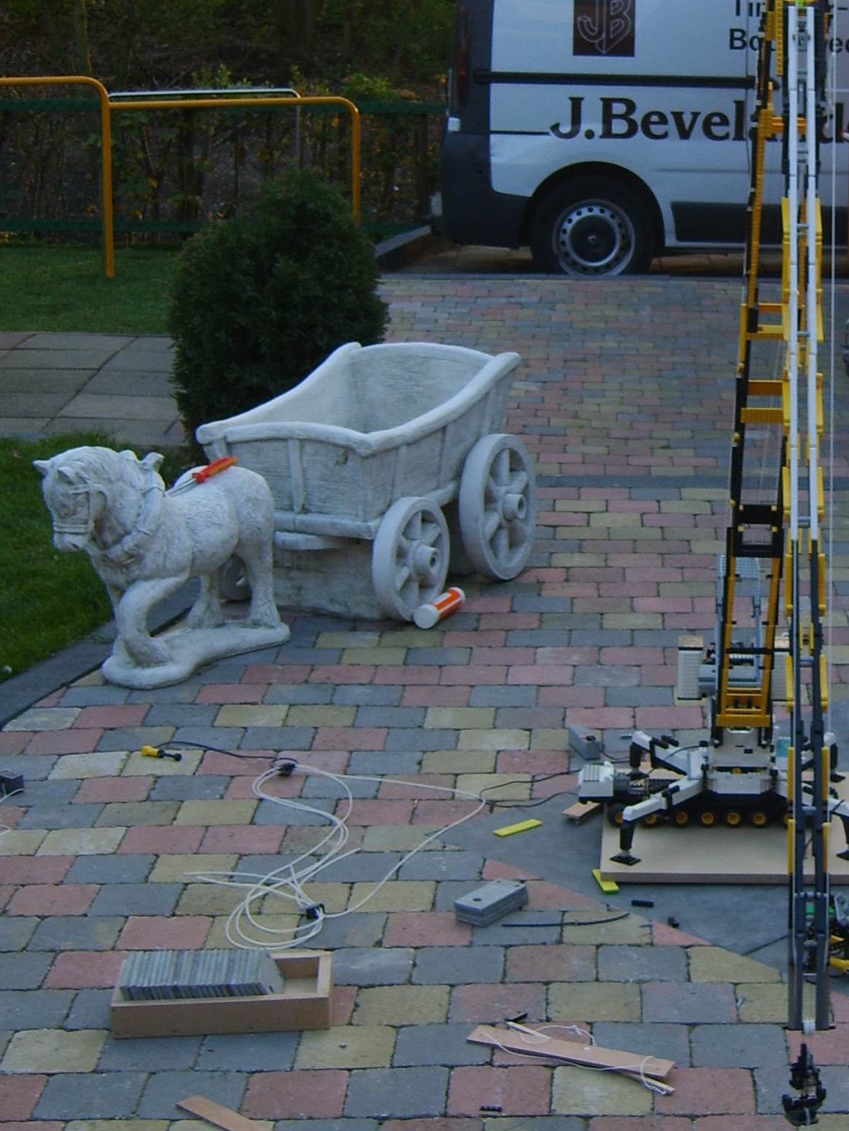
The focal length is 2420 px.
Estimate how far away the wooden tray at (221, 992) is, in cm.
384.4
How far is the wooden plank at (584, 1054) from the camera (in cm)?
370.5
